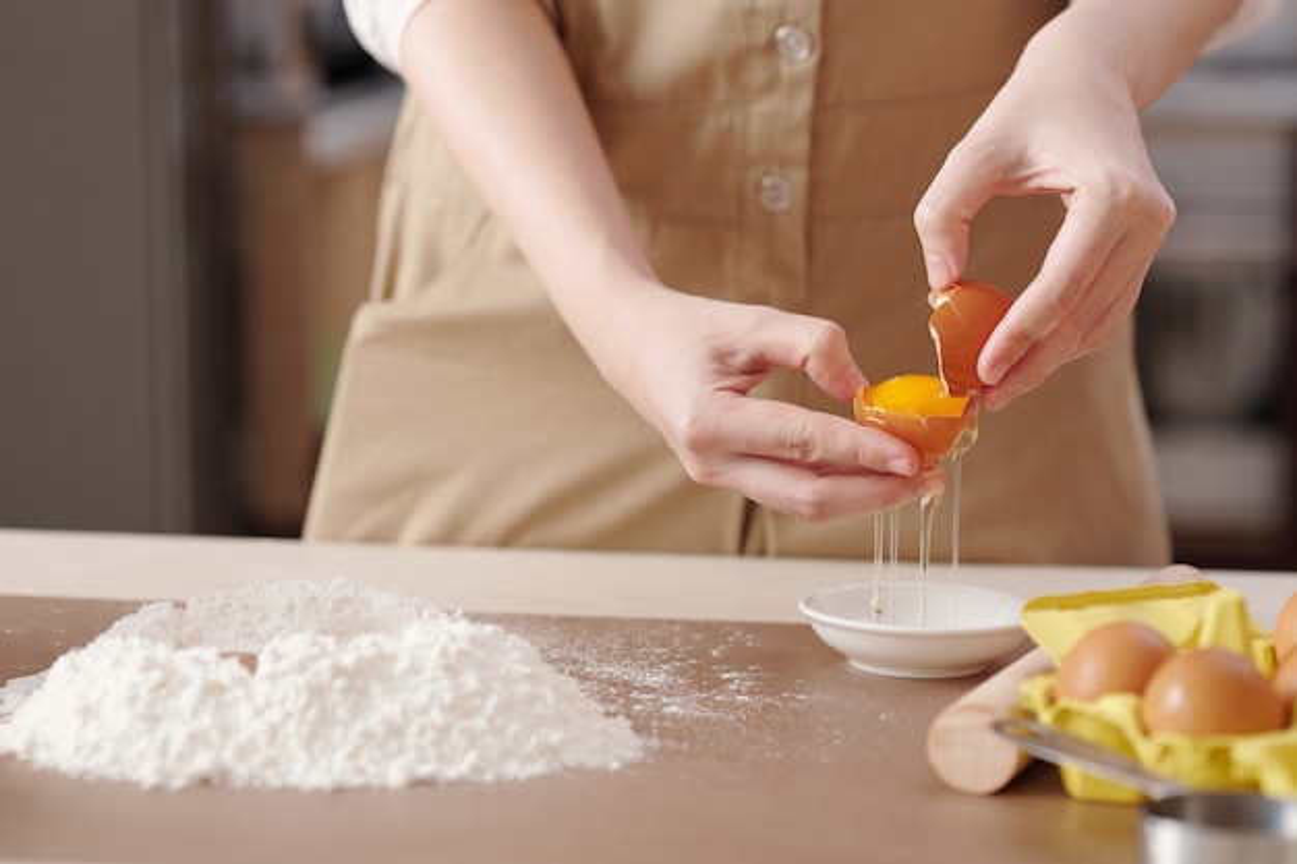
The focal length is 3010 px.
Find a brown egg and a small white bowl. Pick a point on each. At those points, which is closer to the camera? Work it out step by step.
Brown egg: pixel (1211, 697), depth ≈ 108.0 cm
Small white bowl: pixel (916, 626), depth ≈ 128.7 cm
Depths: 108.0 < 128.7
Closer to the camera: brown egg
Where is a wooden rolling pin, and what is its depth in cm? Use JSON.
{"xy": [991, 703], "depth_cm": 112.8}
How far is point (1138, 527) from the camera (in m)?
1.618
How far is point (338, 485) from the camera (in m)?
1.604
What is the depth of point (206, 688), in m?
1.149
